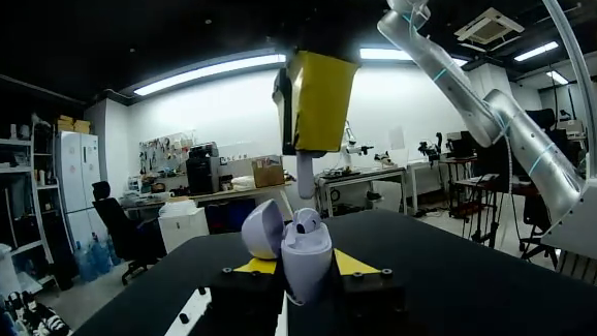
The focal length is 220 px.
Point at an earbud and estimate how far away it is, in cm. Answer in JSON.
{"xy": [306, 218], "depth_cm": 10.8}
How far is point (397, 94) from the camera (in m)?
3.317
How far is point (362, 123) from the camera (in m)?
3.230
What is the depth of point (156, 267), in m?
0.396
